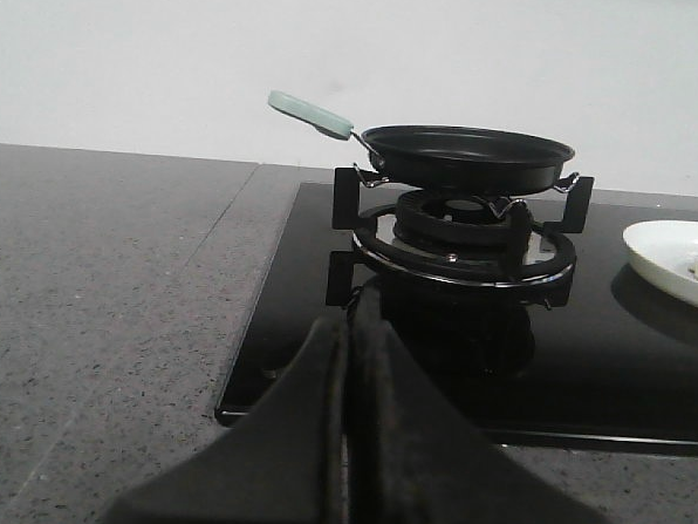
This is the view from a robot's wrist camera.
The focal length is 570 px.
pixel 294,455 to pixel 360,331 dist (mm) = 48
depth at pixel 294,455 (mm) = 70
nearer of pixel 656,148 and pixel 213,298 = pixel 213,298
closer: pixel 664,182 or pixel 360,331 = pixel 360,331
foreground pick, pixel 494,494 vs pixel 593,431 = pixel 494,494
